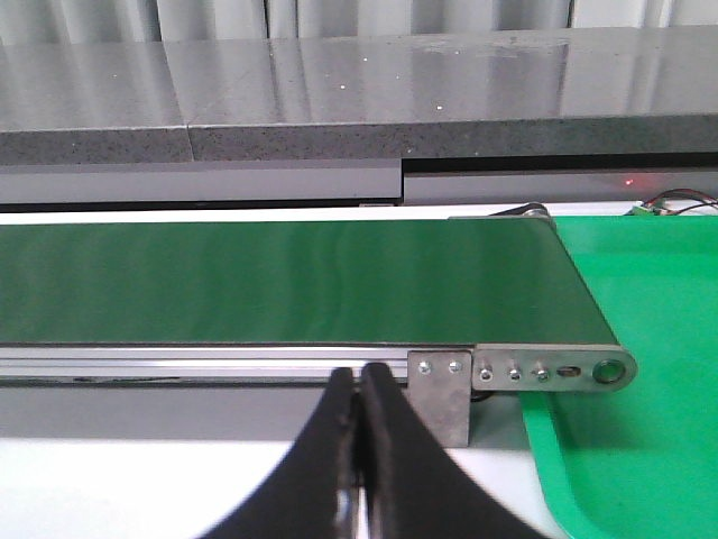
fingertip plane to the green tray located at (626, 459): 14.7 centimeters.
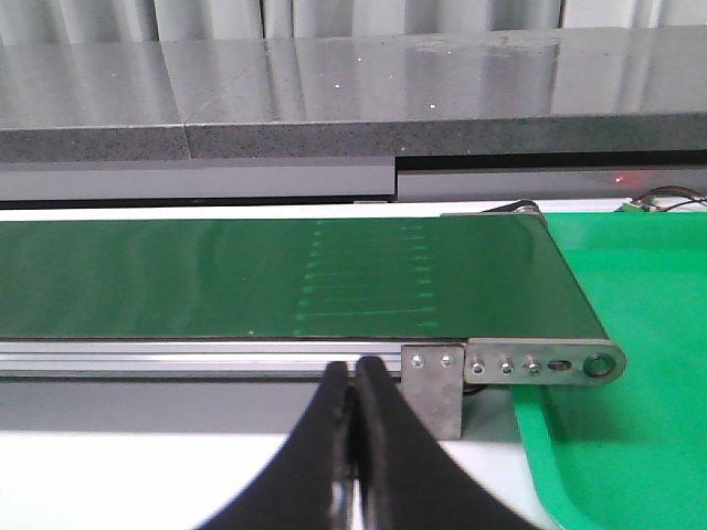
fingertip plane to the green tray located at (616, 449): 14.9 centimeters.
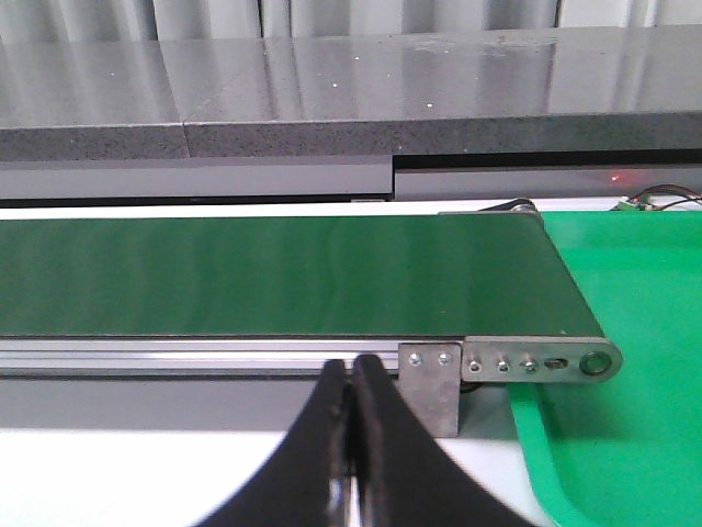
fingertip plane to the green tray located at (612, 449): 14.7 centimeters.
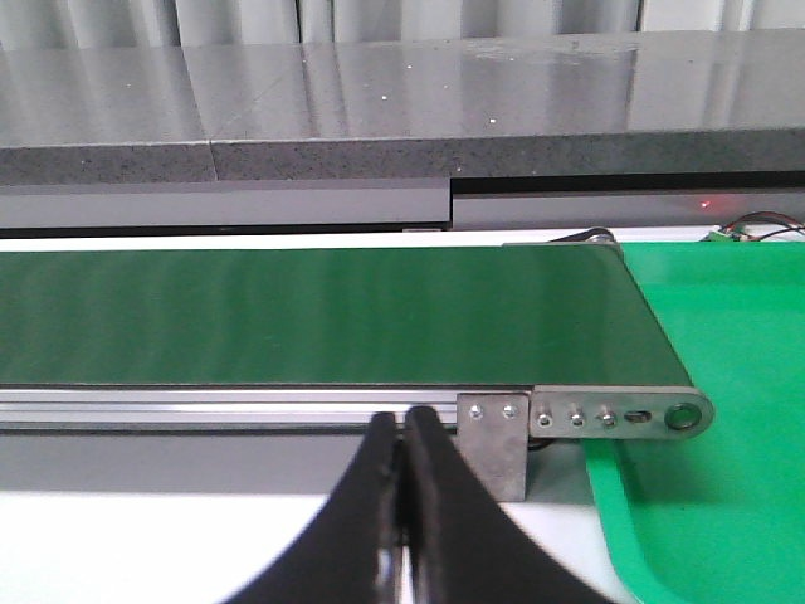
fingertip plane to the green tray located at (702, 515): 14.7 centimeters.
